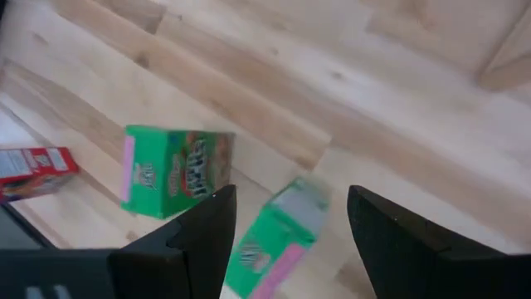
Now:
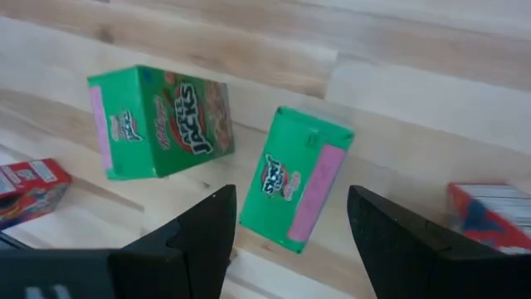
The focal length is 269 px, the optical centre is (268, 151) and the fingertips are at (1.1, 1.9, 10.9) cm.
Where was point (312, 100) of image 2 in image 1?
[301, 170]
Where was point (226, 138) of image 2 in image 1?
[223, 181]
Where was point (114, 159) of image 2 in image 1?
[131, 196]
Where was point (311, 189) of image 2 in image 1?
[274, 270]
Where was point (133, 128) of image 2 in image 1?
[151, 178]
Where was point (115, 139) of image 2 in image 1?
[136, 181]
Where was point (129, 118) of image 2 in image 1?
[150, 169]
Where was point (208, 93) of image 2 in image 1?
[218, 145]
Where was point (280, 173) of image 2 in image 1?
[257, 251]
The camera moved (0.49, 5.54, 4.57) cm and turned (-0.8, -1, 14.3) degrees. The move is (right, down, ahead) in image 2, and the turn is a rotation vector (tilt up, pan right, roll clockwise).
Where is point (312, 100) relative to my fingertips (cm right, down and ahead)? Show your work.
In image 1: (301, 170)
Lens distortion: small
Without the rotation = (301, 170) rotated by (0.8, 1, -14.3) degrees = (309, 157)
Shift in y = 157 - 100 = 57 px
Pixels from centre = 157 - 151 = 6 px
Depth = (focal length * move down - pixels from centre * move ahead) / shift = (269 * 5.54 - 6 * 4.57) / 57 = (1490.26 - 27.42) / 57 = 1462.84 / 57 = 25.7 cm
Right of the camera = (x - centre x) * depth / focal length = (312 - 268) * 25.7 / 269 = 4.2 cm
Down from the camera = (y - centre y) * depth / focal length = (100 - 151) * 25.7 / 269 = -4.9 cm
From the fingertips = (right, down, depth) - fingertips = (4.2, -4.9, 25.7) - (1.1, 1.9, 10.9) = (3.1, -6.8, 14.8) cm
Would the fingertips close on that exact spot? no
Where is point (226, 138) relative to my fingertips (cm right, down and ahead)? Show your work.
In image 1: (223, 181)
Lens distortion: small
Without the rotation = (223, 181) rotated by (0.8, 1, -14.3) degrees = (236, 187)
Shift in y = 187 - 138 = 49 px
Pixels from centre = 187 - 151 = 36 px
Depth = (focal length * move down - pixels from centre * move ahead) / shift = (269 * 5.54 - 36 * 4.57) / 49 = (1490.26 - 164.52) / 49 = 1325.74 / 49 = 27.1 cm
Right of the camera = (x - centre x) * depth / focal length = (226 - 268) * 27.1 / 269 = -4.2 cm
Down from the camera = (y - centre y) * depth / focal length = (138 - 151) * 27.1 / 269 = -1.3 cm
From the fingertips = (right, down, depth) - fingertips = (-4.2, -1.3, 27.1) - (1.1, 1.9, 10.9) = (-5.3, -3.2, 16.2) cm
Would the fingertips close on that exact spot? no
